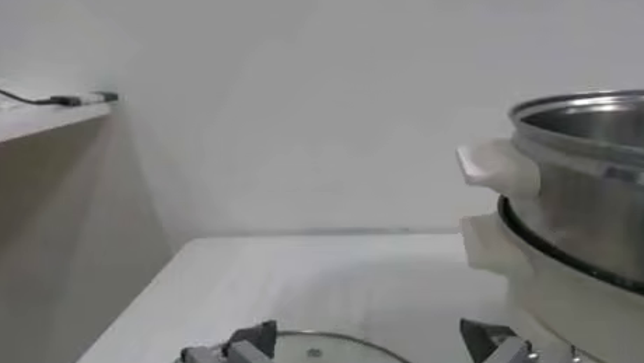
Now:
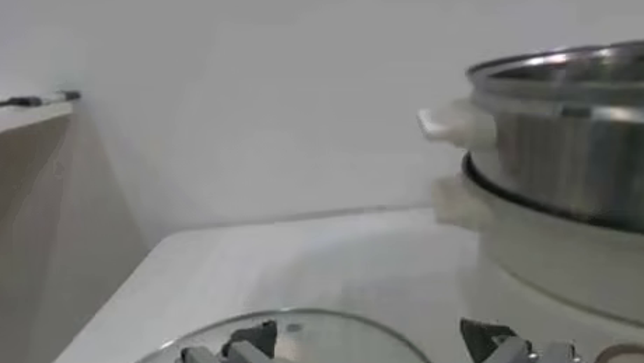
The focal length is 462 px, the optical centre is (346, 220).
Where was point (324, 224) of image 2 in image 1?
[347, 242]
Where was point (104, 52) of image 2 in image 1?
[144, 57]
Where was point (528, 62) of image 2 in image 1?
[574, 102]
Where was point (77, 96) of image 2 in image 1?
[115, 97]
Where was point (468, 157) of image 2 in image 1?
[505, 200]
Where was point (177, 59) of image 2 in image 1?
[215, 68]
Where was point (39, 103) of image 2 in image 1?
[78, 103]
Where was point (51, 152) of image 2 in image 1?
[85, 150]
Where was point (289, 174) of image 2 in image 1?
[316, 189]
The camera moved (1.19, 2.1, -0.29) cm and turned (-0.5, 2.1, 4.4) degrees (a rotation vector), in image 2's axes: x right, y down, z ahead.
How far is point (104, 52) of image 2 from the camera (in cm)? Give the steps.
In image 1: (144, 57)
Lens distortion: small
With the camera's turn undone = (144, 57) rotated by (0.5, -2.1, -4.4) degrees = (110, 67)
Disparity in y = 67 - 52 = 15 px
Pixels from centre = 67 - 220 = -153 px
Depth = (focal length * move down - pixels from centre * move ahead) / disparity = (462 * 2.1 - (-153) * (-0.29)) / 15 = (970.2 - 44.37) / 15 = 925.83 / 15 = 61.7 cm
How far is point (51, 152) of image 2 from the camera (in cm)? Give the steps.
In image 1: (85, 150)
Lens distortion: small
With the camera's turn undone = (85, 150) rotated by (0.5, -2.1, -4.4) degrees = (57, 166)
Disparity in y = 166 - 152 = 14 px
Pixels from centre = 166 - 220 = -54 px
Depth = (focal length * move down - pixels from centre * move ahead) / disparity = (462 * 2.1 - (-54) * (-0.29)) / 14 = (970.2 - 15.66) / 14 = 954.54 / 14 = 68.2 cm
